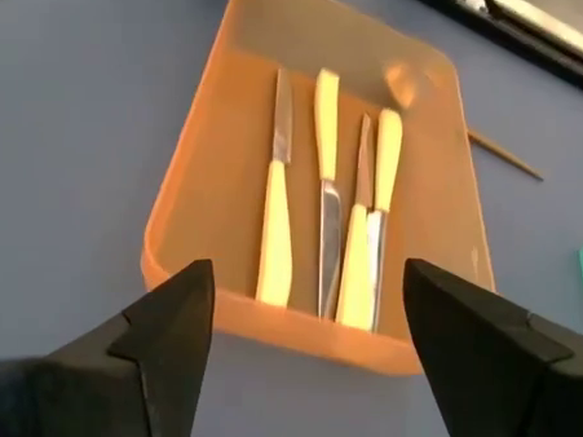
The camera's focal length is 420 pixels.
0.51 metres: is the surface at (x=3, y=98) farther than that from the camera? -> nope
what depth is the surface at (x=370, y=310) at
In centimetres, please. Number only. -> 26.8
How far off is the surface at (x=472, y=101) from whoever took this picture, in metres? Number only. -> 0.462
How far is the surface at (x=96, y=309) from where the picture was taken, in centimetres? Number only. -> 20.9
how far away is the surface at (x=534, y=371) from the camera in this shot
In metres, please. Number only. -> 0.063
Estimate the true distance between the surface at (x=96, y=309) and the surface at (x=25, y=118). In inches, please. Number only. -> 5.0
